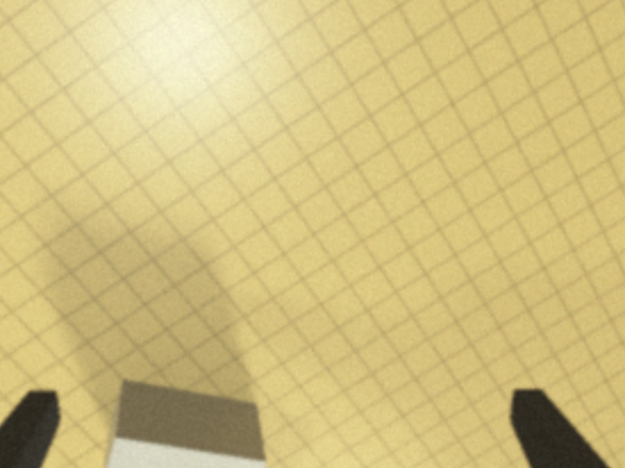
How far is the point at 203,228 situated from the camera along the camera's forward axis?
0.680ft

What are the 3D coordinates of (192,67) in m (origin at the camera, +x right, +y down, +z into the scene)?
(-0.033, -0.046, 0.188)

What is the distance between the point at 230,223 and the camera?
0.208 metres

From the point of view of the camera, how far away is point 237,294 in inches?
8.59

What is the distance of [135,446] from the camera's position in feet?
0.656

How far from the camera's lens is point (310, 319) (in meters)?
0.226

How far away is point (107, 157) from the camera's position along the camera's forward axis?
0.635 ft

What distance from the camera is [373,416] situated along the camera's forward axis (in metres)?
0.246

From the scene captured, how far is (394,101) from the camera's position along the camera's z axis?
0.663 feet

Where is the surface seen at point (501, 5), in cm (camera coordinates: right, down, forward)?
(5.2, -6.4, 19.6)

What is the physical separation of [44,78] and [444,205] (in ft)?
0.401

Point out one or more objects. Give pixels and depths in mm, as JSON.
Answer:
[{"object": "block", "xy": [182, 450], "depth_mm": 204}]
